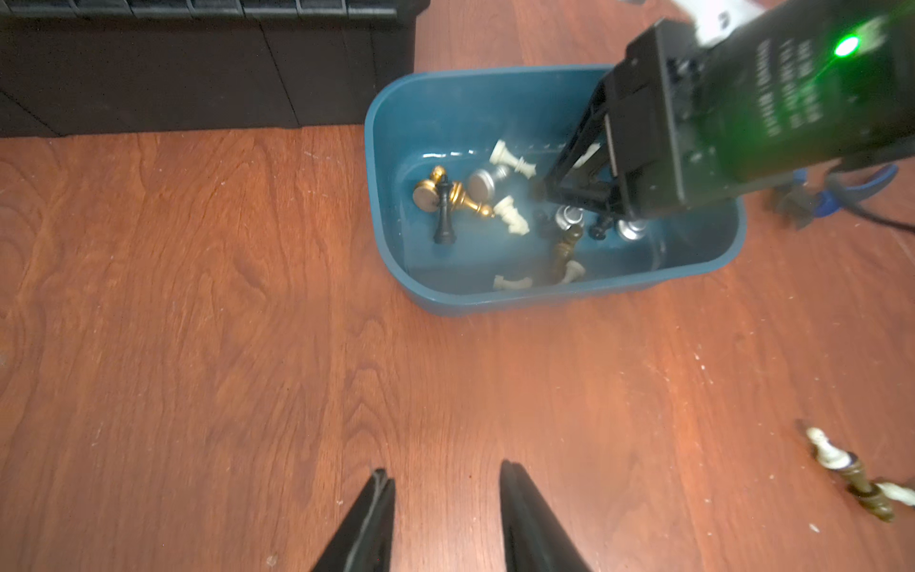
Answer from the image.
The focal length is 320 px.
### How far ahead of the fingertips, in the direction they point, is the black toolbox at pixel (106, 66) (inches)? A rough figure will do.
The forward offset of the black toolbox at pixel (106, 66) from the gripper's fingertips along the gripper's pointing direction is 7 inches.

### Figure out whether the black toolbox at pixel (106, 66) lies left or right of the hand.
Aligning the TCP with the black toolbox at pixel (106, 66) requires a shift to the left.

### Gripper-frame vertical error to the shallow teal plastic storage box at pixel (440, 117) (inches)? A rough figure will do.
The up/down offset of the shallow teal plastic storage box at pixel (440, 117) from the tool axis, in the gripper's frame, is 3 inches up.

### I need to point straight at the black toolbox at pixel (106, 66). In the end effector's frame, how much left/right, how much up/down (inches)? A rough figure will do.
Aligning the claw with the black toolbox at pixel (106, 66) in the end effector's frame takes 9 inches left and 5 inches up.

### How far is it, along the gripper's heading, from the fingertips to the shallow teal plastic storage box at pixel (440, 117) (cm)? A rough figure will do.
Along where the gripper points, the separation between its tips and the shallow teal plastic storage box at pixel (440, 117) is 22 centimetres.

